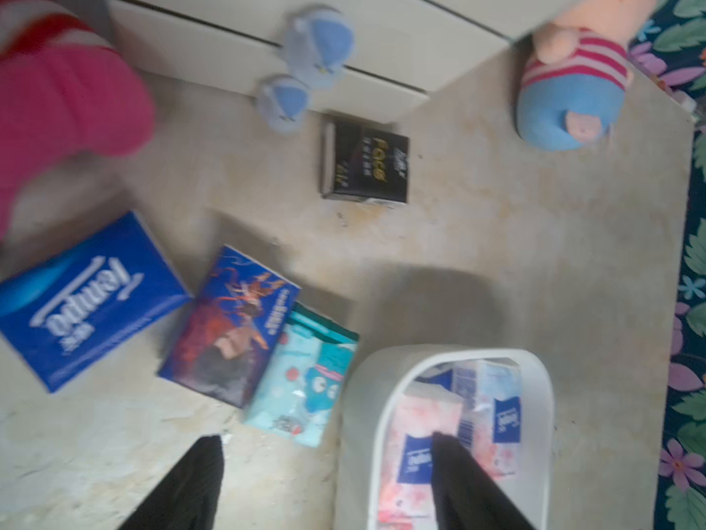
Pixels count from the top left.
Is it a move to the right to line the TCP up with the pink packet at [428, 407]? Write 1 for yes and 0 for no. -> 1
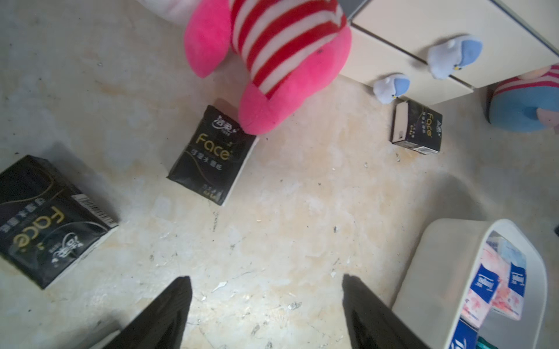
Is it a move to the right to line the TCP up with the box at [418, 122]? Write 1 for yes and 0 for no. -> 1
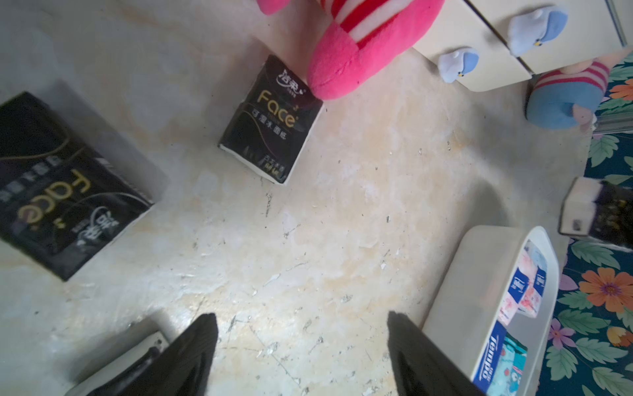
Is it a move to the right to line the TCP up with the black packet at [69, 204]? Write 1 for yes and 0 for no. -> 0
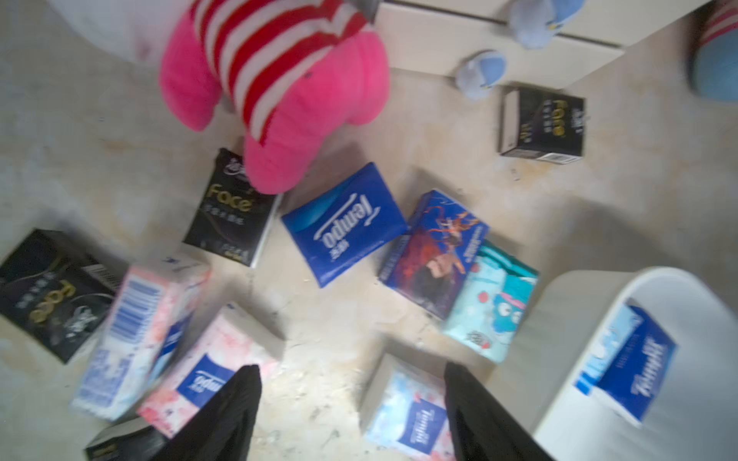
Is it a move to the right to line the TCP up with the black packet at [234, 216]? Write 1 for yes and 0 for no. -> 0
